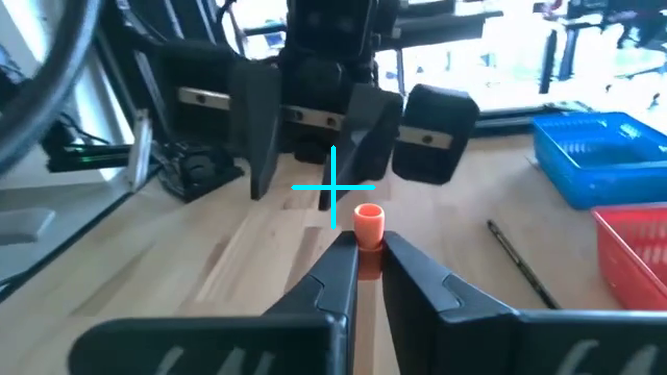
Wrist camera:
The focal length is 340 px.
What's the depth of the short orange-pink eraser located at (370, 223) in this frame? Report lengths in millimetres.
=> 98mm.
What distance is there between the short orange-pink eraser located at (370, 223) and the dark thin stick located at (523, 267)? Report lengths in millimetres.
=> The distance is about 256mm.
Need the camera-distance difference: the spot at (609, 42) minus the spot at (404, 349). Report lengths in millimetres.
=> by 2640mm
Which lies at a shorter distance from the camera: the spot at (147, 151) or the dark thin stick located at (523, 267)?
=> That would be the dark thin stick located at (523, 267).
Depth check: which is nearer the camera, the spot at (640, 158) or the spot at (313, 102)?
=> The spot at (313, 102) is in front.
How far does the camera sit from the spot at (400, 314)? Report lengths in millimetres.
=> Its depth is about 79mm.
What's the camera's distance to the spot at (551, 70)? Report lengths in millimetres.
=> 2118mm.
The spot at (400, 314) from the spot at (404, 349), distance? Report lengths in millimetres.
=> 8mm or so.
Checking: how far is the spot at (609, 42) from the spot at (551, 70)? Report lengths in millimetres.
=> That's roughly 1124mm.
